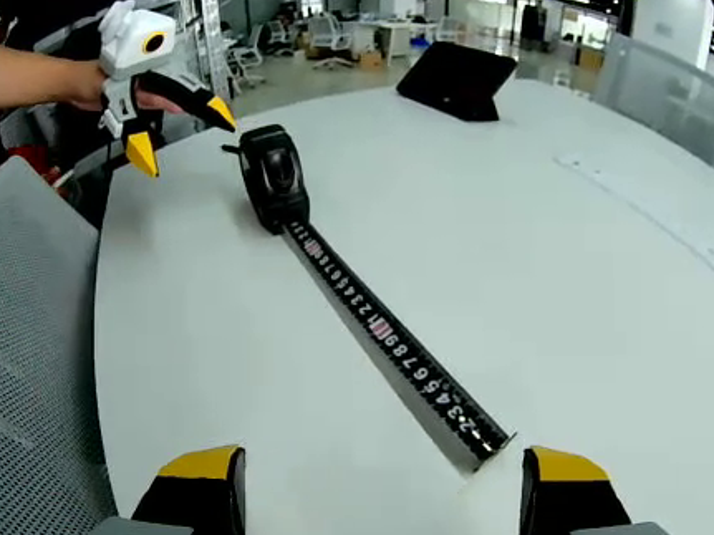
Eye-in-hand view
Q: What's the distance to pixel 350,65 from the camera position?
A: 385.4 centimeters.
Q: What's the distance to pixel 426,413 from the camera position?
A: 17.6 centimeters.
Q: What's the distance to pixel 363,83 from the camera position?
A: 311.8 centimeters.
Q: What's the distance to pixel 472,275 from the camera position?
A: 24.8 centimeters.
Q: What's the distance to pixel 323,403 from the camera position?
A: 18.4 centimeters.
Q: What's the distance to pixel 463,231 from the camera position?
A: 28.7 centimeters.
